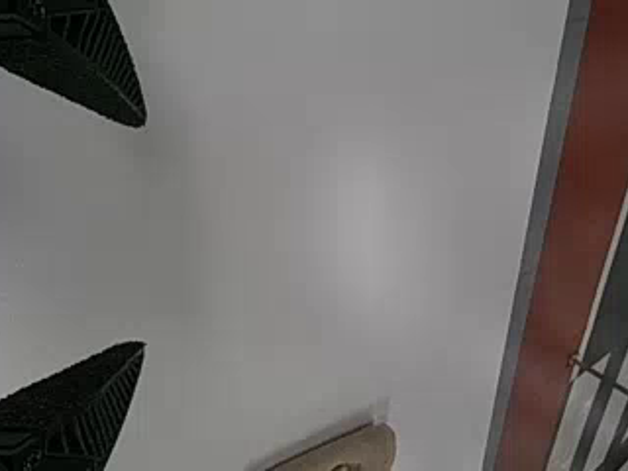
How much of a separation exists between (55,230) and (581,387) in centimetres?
400.3

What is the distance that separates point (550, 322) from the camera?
8.491ft

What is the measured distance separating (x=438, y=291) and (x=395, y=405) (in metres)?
0.15

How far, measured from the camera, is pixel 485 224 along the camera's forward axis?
44.7 cm

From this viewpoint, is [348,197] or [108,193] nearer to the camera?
[108,193]

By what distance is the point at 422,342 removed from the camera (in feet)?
1.53

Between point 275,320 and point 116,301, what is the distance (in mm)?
123

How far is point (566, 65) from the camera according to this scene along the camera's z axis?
1.76m

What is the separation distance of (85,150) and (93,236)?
0.163ft

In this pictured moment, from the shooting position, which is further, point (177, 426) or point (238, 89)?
point (177, 426)

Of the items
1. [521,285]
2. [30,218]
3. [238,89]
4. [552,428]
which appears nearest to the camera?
[30,218]

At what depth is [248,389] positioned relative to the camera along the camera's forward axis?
0.35m

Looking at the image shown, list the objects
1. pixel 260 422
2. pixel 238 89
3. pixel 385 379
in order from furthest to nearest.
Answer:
pixel 385 379 > pixel 260 422 > pixel 238 89

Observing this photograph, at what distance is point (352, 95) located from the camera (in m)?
0.30

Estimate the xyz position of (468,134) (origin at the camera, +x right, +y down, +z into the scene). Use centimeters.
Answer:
(13.9, -9.1, 38.2)

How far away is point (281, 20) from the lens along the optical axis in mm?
255

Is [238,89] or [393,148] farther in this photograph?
[393,148]

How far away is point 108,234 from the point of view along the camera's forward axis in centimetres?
24.8

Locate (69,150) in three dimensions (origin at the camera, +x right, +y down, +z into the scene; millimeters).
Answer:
(-128, -45, 221)

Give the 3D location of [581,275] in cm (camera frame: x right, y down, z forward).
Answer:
(165.2, 24.9, 260.2)

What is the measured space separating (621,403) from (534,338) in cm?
248.9

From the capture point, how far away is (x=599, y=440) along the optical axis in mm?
4134

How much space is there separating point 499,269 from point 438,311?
10.0 cm
